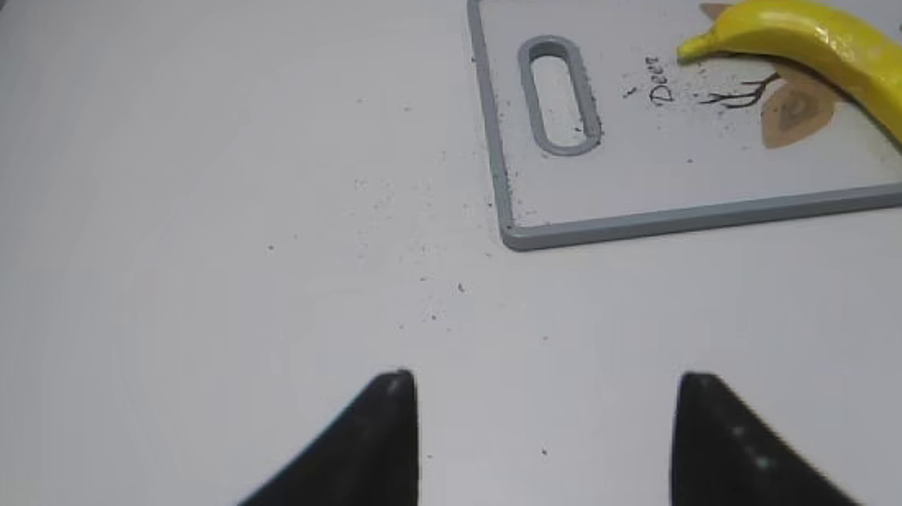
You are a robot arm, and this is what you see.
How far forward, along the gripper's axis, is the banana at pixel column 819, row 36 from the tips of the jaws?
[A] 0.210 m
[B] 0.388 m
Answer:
[B] 0.388 m
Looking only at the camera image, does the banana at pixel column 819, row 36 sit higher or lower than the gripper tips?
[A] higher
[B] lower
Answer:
[A] higher
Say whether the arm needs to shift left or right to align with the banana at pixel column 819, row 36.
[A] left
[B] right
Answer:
[B] right
